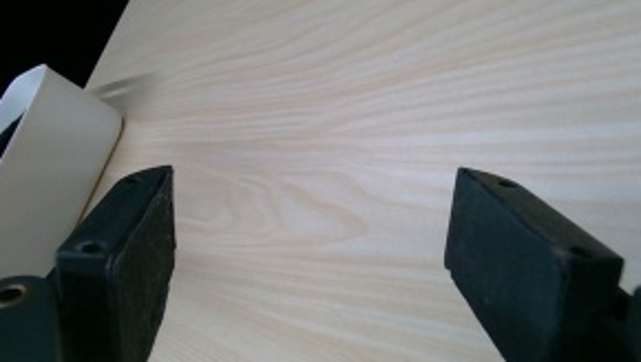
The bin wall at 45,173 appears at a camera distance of 42.7 cm.
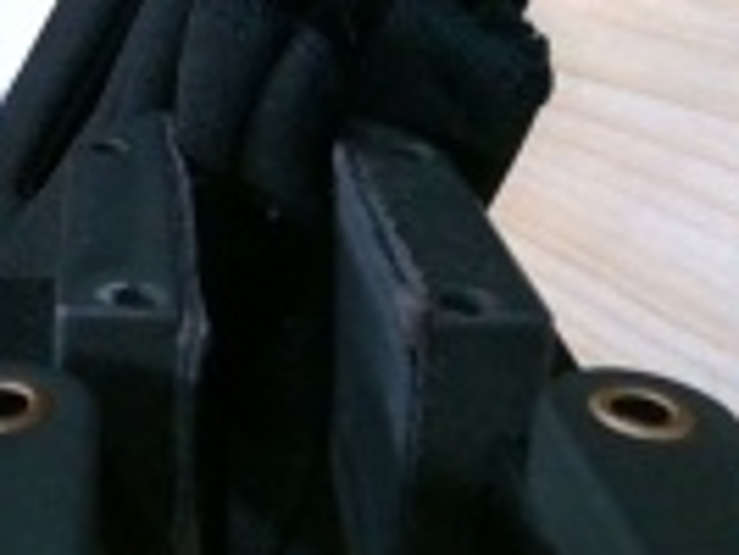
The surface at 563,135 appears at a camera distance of 34.4 cm.
